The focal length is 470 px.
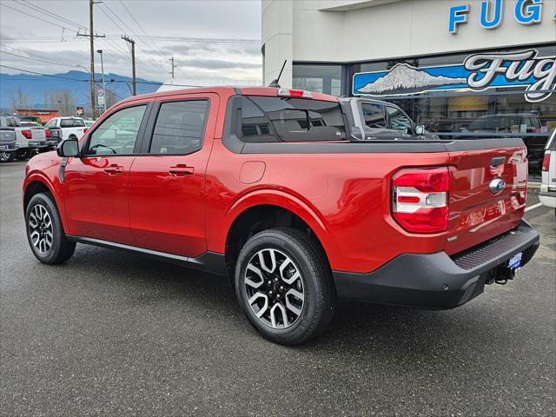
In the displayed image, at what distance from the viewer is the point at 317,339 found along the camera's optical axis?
134 inches

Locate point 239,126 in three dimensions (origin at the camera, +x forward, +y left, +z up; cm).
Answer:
(366, 30, 64)

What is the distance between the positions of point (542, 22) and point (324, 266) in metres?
12.7

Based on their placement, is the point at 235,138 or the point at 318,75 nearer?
the point at 235,138

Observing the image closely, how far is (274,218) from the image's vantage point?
3576 mm

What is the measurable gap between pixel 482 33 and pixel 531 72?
5.75 ft

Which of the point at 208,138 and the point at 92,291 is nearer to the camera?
the point at 208,138

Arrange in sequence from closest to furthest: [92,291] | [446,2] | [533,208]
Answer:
1. [92,291]
2. [533,208]
3. [446,2]

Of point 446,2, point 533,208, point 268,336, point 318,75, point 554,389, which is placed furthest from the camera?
point 318,75

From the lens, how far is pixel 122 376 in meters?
2.89

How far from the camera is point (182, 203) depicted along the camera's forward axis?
12.4 feet

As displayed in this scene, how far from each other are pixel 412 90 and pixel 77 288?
13.4 m

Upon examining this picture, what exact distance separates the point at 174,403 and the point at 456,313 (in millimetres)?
2466

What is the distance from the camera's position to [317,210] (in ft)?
9.75

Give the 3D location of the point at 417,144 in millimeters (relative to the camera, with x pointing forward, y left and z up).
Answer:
(2660, -791, 362)

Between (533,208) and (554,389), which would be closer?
(554,389)

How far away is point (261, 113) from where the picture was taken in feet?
12.6

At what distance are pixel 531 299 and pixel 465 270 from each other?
210cm

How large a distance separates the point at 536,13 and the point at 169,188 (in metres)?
12.5

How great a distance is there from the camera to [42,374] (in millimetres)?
2914

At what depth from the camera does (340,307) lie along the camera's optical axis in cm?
409

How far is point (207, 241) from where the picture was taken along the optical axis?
3664mm

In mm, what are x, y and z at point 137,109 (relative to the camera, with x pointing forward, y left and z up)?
(4371, 1307, 927)
